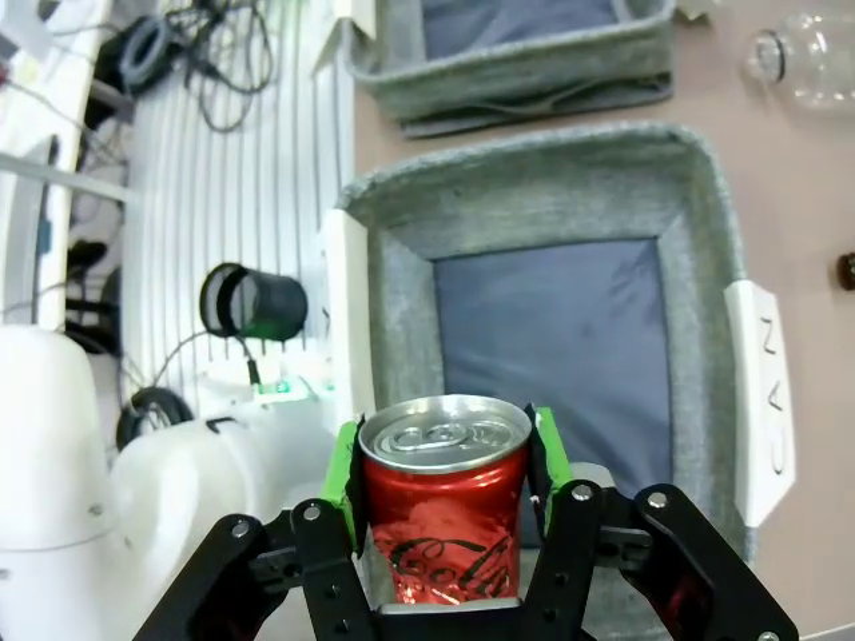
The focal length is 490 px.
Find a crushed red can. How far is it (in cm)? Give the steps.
Pixel: (446, 457)
Opposite edges: (368, 500), (519, 500)
Span in the image = 519 - 368 = 151 px
Physical span ≈ 4.3 cm
Depth = focal length · physical span / span in the image = 490 · 4.3 / 151 = 14.0 cm
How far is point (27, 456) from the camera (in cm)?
15.8
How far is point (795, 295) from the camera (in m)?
0.254
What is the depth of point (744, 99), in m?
0.270
